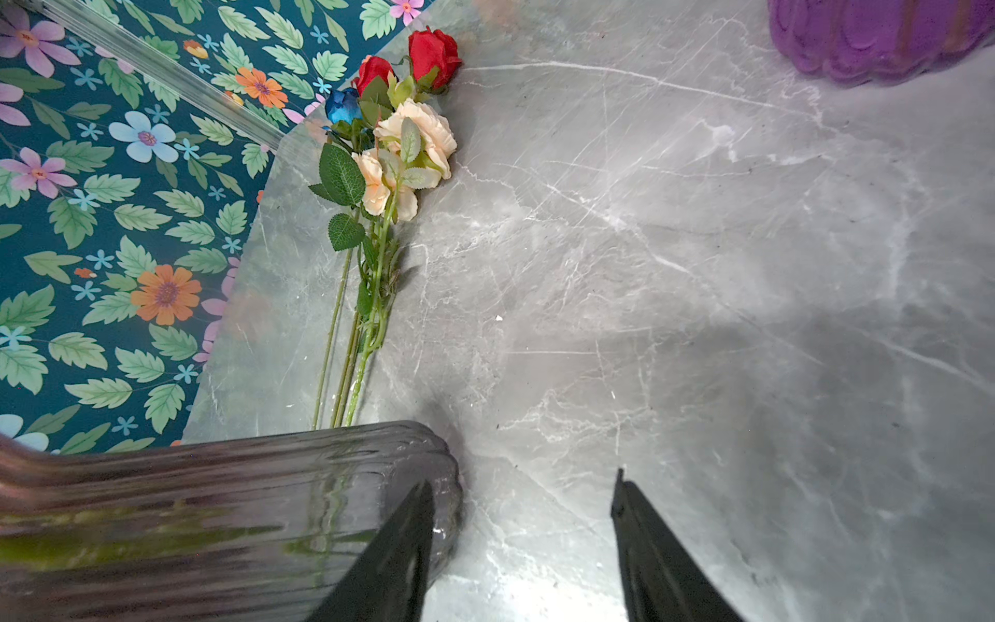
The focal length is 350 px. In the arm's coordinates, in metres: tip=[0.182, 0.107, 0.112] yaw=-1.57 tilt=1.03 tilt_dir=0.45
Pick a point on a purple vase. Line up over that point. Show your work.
Purple vase: at (858, 42)
Where the gripper would land: (641, 483)
Error right in the picture ≈ 0.131 m
Error up in the picture ≈ 0.172 m
Picture right, in the arm's axes = (cos(yaw), sin(yaw)) = (cos(-1.57), sin(-1.57)) = (0.001, -1.000)
Picture up, in the arm's axes = (-sin(yaw), cos(yaw)) = (1.000, 0.001)
Move = error right × picture right + error up × picture up = 0.131 × (0.001, -1.000) + 0.172 × (1.000, 0.001) = (0.172, -0.131) m
New position = tip + move = (0.182, 0.107) + (0.172, -0.131) = (0.354, -0.024) m
Length of the move = √(0.172² + (-0.131)²) = 0.216 m
Lined up already (within 0.02 m)? 0.216 ≥ 0.02, so no
